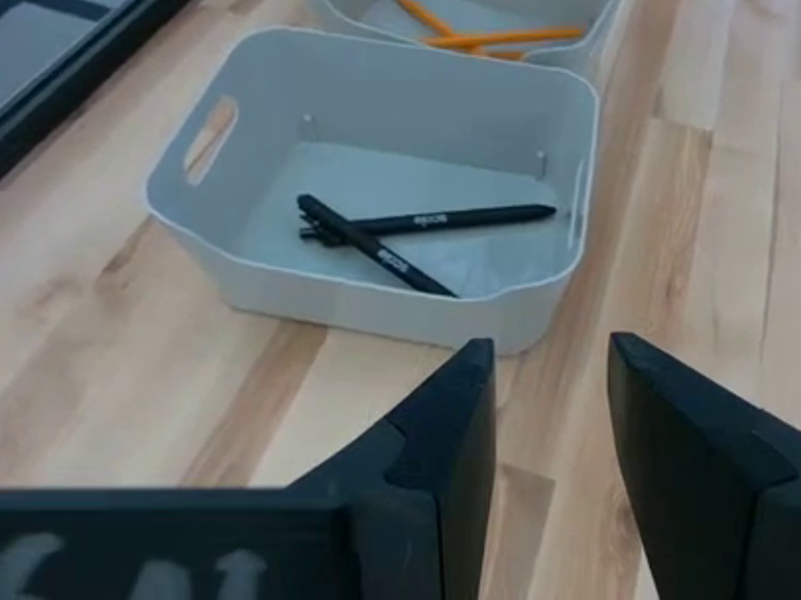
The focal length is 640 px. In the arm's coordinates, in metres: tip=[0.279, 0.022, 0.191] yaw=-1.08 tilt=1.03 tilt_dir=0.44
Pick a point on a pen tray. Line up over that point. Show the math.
Pen tray: at (394, 128)
Where the gripper would land: (474, 596)
Offset right in the image ~ -0.055 m
Offset up in the image ~ 0.247 m
Image right, in the arm's axes = (cos(yaw), sin(yaw)) = (cos(-1.08), sin(-1.08)) = (0.471, -0.882)
Image up, in the arm's axes = (-sin(yaw), cos(yaw)) = (0.882, 0.471)
Move = offset right * image right + offset up * image up = -0.055 * (0.471, -0.882) + 0.247 * (0.882, 0.471) = (0.192, 0.165) m
New position = tip + move = (0.279, 0.022) + (0.192, 0.165) = (0.471, 0.187) m
Distance to move = sqrt(0.192**2 + 0.165**2) = 0.253 m
Lined up already (within 0.02 m)? 0.253 >= 0.02, so no
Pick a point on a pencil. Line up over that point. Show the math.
Pencil: at (552, 32)
Where the gripper would land: (474, 596)
Offset right in the image ~ 0.048 m
Offset up in the image ~ 0.362 m
Image right, in the arm's axes = (cos(yaw), sin(yaw)) = (cos(-1.08), sin(-1.08)) = (0.471, -0.882)
Image up, in the arm's axes = (-sin(yaw), cos(yaw)) = (0.882, 0.471)
Move = offset right * image right + offset up * image up = 0.048 * (0.471, -0.882) + 0.362 * (0.882, 0.471) = (0.342, 0.128) m
New position = tip + move = (0.279, 0.022) + (0.342, 0.128) = (0.621, 0.150) m
Distance to move = sqrt(0.342**2 + 0.128**2) = 0.365 m
Lined up already (within 0.02 m)? 0.365 >= 0.02, so no
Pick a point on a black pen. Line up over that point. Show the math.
Black pen: at (319, 213)
Where the gripper would land: (474, 596)
Offset right in the image ~ -0.090 m
Offset up in the image ~ 0.182 m
Image right, in the arm's axes = (cos(yaw), sin(yaw)) = (cos(-1.08), sin(-1.08)) = (0.471, -0.882)
Image up, in the arm's axes = (-sin(yaw), cos(yaw)) = (0.882, 0.471)
Move = offset right * image right + offset up * image up = -0.090 * (0.471, -0.882) + 0.182 * (0.882, 0.471) = (0.118, 0.165) m
New position = tip + move = (0.279, 0.022) + (0.118, 0.165) = (0.397, 0.187) m
Distance to move = sqrt(0.118**2 + 0.165**2) = 0.203 m
Lined up already (within 0.02 m)? 0.203 >= 0.02, so no
